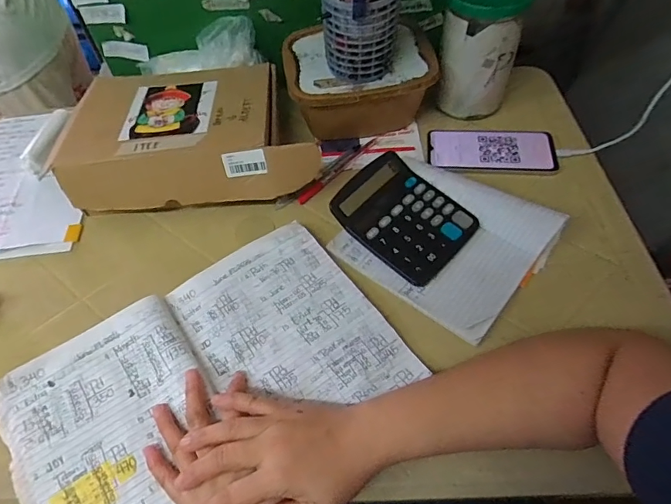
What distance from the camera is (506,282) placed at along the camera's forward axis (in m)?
0.490

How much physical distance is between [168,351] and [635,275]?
0.499 m

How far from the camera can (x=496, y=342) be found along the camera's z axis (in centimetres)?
46.1

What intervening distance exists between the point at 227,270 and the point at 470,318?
26.8cm

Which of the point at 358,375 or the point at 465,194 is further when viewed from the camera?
the point at 465,194

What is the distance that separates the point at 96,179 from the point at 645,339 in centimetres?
57.2

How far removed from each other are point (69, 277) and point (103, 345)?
127 mm

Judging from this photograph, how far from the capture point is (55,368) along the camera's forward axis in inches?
17.21

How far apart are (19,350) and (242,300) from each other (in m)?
0.255

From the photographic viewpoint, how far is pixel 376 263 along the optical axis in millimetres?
512

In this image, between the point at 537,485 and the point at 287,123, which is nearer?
the point at 537,485

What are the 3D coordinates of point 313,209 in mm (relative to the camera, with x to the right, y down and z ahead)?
(-28, -55, 567)

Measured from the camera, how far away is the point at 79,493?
38.9cm

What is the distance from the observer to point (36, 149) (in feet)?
1.990

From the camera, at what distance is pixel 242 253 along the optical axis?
0.517 metres

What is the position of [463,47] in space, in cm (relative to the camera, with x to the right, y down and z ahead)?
(15.7, -25.3, 56.2)

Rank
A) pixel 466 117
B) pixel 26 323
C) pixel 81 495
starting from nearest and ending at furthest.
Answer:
pixel 81 495 → pixel 26 323 → pixel 466 117

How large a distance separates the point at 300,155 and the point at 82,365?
32.4cm

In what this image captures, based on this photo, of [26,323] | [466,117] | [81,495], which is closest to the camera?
[81,495]

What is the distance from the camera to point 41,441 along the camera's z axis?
16.05 inches

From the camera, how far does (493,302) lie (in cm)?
48.0

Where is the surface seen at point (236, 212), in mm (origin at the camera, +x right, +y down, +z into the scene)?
(-130, -51, 578)
